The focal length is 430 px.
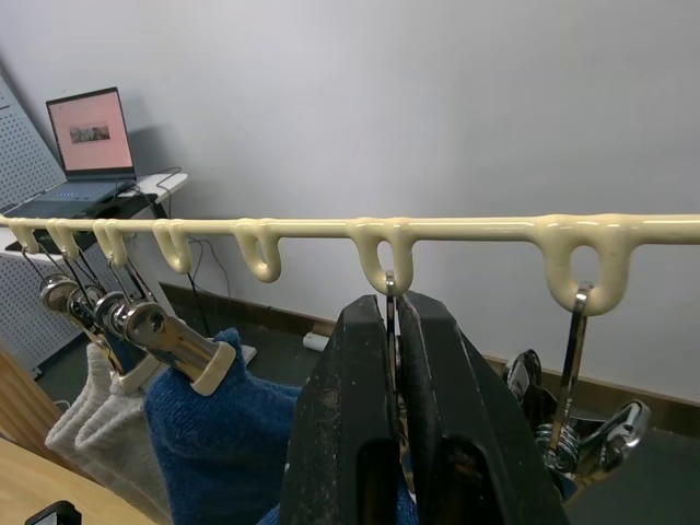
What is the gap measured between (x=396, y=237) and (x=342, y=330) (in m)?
0.04

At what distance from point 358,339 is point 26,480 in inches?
19.37

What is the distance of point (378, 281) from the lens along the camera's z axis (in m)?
0.11

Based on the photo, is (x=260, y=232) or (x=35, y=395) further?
(x=35, y=395)

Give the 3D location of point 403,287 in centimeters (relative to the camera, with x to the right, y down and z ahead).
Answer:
(1.3, 0.7, 10.3)

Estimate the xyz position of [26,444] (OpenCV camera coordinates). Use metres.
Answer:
(-0.338, 0.196, 0.442)

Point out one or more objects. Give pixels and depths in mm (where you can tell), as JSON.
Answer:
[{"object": "laptop", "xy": [93, 136], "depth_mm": 1060}, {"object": "pale-yellow clip hanger", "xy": [481, 229]}]

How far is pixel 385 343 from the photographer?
7.5 centimetres

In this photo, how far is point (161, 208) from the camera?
0.95 m

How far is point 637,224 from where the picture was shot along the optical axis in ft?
0.27

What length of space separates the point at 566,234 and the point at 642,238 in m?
0.01

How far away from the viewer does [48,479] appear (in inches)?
15.59

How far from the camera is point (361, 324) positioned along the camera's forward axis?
0.08m

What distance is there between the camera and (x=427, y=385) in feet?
0.22

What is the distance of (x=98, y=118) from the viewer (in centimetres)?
103.4

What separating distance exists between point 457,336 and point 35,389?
0.51 metres

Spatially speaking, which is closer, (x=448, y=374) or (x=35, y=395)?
(x=448, y=374)

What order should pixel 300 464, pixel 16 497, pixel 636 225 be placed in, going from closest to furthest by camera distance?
pixel 300 464
pixel 636 225
pixel 16 497
